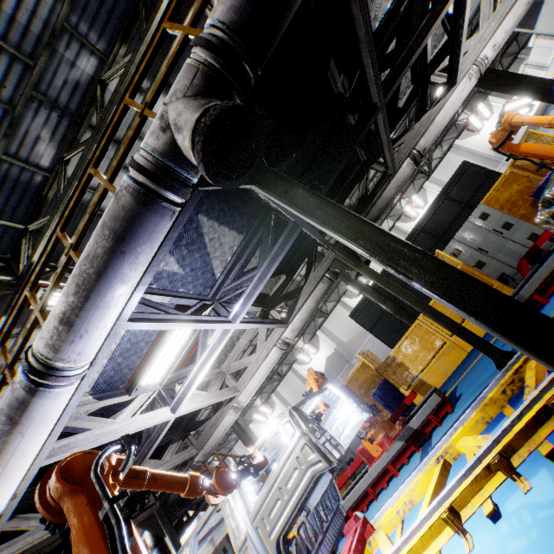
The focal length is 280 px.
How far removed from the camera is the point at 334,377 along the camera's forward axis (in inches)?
984

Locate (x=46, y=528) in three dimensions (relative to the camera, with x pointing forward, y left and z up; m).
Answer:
(1.81, 1.51, -1.65)

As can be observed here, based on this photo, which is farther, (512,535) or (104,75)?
(104,75)

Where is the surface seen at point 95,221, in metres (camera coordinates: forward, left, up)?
(7.73, 5.06, 1.56)

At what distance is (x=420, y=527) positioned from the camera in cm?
254

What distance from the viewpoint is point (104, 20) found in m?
5.65

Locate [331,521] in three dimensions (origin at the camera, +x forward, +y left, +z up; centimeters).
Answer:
(377, -74, -333)

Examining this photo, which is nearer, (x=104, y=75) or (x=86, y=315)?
(x=86, y=315)

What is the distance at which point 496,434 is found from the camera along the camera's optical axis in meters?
2.42

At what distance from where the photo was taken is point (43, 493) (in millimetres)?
1725

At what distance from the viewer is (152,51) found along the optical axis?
343 centimetres

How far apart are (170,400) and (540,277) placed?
6.86m

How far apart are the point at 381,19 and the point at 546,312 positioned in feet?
17.1

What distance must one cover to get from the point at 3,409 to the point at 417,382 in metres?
8.71

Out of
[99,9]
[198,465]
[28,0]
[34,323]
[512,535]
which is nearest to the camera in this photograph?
[512,535]

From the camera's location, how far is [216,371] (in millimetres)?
6789

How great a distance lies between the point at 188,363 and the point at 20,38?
21.9 feet

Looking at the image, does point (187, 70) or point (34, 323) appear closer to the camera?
point (187, 70)

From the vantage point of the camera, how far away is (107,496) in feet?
5.52

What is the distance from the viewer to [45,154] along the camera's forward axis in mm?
6180

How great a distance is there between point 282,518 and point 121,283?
9.31ft

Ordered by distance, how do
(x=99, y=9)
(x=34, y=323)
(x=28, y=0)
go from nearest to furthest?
(x=34, y=323) < (x=28, y=0) < (x=99, y=9)

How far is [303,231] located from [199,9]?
3569mm
